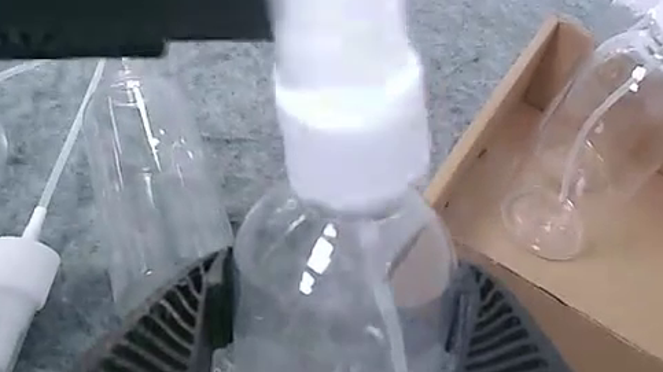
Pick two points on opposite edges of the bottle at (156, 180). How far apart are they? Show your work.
Actual span ≈ 4.6 cm
Edge pixels: (94, 192), (210, 170)
Apparent span = √((210 - 94)² + (192 - 170)²) = 118 px
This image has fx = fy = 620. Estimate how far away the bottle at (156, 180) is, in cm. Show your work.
Distance = focal length · actual span / apparent span = 620 · 4.6 / 118 = 24.2 cm
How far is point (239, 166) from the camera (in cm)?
26.5
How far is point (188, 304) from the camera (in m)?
0.114
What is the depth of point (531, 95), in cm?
33.0
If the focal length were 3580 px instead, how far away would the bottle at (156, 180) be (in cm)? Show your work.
Distance = focal length · actual span / apparent span = 3580 · 4.6 / 118 = 139.6 cm
